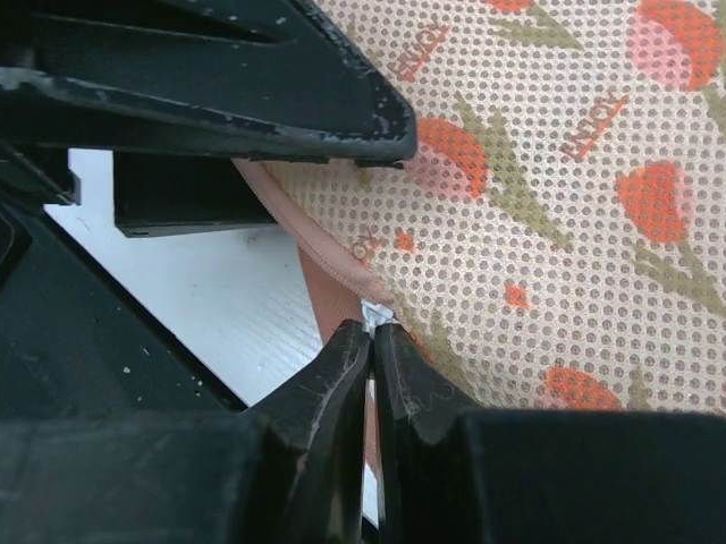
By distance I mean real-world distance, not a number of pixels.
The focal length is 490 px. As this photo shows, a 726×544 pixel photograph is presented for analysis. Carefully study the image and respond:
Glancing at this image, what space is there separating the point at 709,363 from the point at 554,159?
73 mm

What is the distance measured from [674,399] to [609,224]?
0.173 ft

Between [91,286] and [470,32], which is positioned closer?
[470,32]

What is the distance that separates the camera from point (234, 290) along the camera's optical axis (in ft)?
0.750

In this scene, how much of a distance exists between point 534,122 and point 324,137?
80 mm

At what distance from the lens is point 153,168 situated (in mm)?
166

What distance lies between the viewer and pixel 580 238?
0.145 meters

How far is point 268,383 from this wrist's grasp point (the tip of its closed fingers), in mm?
82

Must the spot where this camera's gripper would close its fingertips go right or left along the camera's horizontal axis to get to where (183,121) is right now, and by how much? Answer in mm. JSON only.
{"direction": "left", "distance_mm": 36}

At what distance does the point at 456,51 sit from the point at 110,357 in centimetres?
21.4

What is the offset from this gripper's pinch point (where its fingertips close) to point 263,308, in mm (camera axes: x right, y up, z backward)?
(-46, 2, -71)

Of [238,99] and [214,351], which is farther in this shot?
[214,351]

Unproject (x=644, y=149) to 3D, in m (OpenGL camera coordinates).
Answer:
(0.084, 0.037, -0.143)

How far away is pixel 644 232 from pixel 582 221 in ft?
0.060

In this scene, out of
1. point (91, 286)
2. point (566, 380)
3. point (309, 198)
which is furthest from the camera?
point (91, 286)

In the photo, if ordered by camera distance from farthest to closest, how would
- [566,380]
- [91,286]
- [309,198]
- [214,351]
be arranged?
[91,286] > [214,351] > [309,198] > [566,380]

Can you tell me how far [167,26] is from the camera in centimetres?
9.4

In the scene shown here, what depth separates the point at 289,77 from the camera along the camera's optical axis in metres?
0.101

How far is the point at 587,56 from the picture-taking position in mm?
153

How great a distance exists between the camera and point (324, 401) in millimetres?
85

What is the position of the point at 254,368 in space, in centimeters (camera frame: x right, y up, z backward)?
(-4.7, -4.2, -21.7)

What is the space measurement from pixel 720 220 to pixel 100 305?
271 millimetres

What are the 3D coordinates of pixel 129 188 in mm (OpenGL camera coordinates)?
(-77, 27, -164)

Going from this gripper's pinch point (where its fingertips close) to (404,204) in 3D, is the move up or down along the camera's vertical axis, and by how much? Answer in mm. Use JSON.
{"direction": "up", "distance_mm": 39}

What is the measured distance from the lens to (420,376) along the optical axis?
0.317 feet

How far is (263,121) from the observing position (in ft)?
0.320
